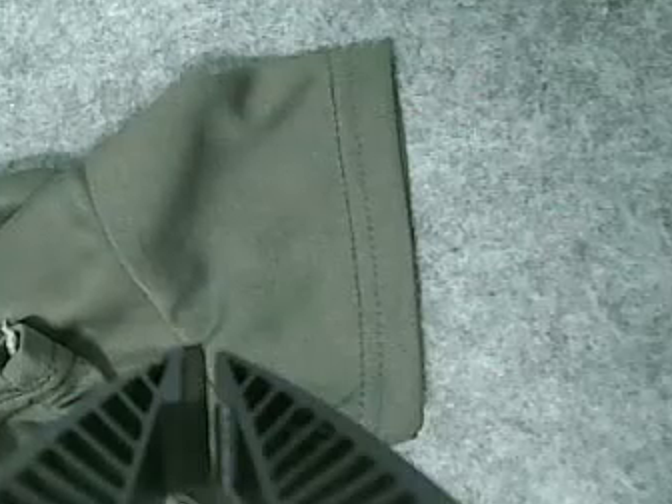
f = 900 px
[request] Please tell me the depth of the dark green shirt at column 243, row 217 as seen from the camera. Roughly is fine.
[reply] That's 263 millimetres.
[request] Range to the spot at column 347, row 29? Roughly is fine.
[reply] Close to 263 millimetres.
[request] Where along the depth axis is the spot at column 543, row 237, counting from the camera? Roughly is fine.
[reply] Estimated at 261 millimetres.
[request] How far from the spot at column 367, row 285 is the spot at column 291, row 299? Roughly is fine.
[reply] It comes to 23 millimetres.
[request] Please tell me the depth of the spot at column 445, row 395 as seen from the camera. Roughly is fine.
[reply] The camera is 267 millimetres from the spot at column 445, row 395.
